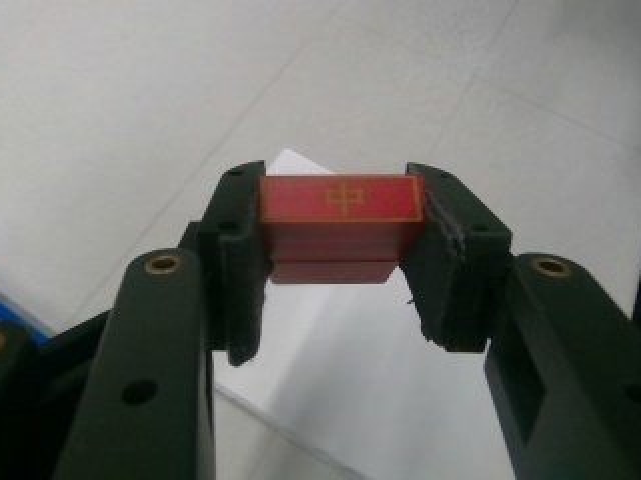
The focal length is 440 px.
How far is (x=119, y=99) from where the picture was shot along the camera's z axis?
0.219 meters

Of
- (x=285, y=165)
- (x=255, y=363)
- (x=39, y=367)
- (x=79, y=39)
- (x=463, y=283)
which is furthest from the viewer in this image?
(x=79, y=39)

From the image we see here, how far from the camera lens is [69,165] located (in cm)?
19.9

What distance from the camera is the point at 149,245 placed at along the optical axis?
184mm

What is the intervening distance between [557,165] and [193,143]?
18.3 cm

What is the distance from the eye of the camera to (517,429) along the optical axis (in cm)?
7.3

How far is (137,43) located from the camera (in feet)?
0.776

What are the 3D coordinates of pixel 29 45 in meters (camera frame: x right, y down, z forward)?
(-0.159, -0.107, 0.230)

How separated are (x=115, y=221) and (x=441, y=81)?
0.606 ft

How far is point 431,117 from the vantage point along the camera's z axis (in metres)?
0.230

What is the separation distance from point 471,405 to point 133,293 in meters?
0.141

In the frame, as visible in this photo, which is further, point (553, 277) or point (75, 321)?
point (75, 321)

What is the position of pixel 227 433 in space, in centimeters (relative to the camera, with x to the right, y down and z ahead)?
(-3.4, 7.0, 15.5)

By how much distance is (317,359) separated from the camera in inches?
6.62

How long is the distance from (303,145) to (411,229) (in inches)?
4.98

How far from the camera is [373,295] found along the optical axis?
182 millimetres

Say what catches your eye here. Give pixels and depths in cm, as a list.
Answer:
- small red block [337,213]: 9.6 cm

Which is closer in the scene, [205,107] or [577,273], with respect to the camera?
[577,273]
